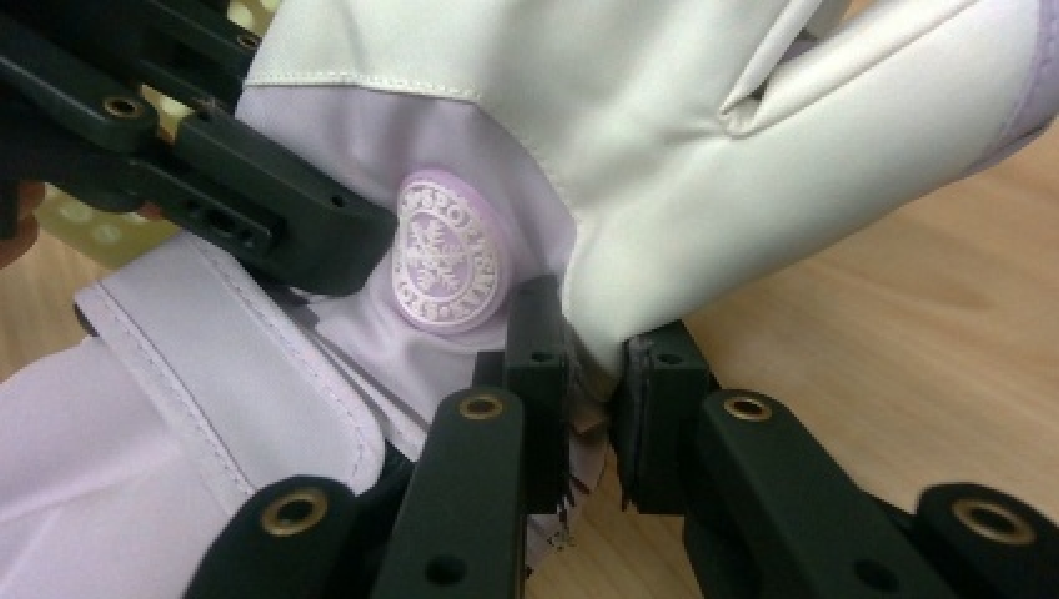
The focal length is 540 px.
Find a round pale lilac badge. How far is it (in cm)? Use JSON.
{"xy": [450, 258], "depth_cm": 9.8}
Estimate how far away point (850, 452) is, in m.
0.15
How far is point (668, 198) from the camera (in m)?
0.08
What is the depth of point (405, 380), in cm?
10.7
